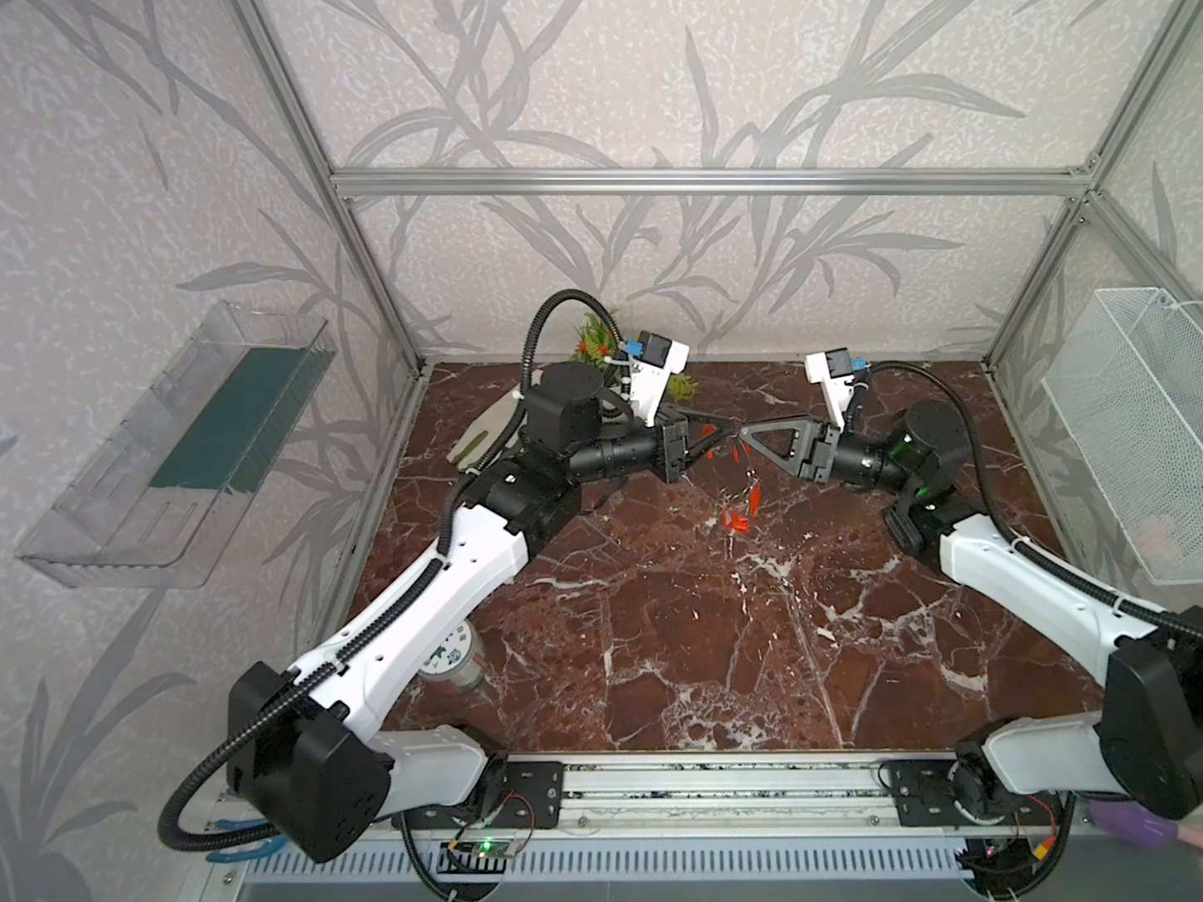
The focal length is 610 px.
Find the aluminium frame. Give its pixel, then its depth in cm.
(1086, 186), 96.7 cm
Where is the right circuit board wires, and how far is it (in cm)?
(1040, 833), 72.3 cm
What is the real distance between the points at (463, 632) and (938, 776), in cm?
62.8
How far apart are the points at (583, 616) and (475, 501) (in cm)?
43.1
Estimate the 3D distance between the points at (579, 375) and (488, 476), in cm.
12.2
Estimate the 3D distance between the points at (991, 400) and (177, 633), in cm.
131.7
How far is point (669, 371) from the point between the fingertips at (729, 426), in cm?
10.5
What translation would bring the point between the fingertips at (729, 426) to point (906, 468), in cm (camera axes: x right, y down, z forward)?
17.9, 4.3, -4.7
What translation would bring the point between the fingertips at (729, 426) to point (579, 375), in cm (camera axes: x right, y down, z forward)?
-14.7, -4.9, -11.8
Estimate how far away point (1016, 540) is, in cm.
55.0
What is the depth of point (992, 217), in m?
1.051
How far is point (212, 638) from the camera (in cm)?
75.1
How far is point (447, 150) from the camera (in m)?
0.949
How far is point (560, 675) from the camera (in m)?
0.848
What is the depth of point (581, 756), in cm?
78.8
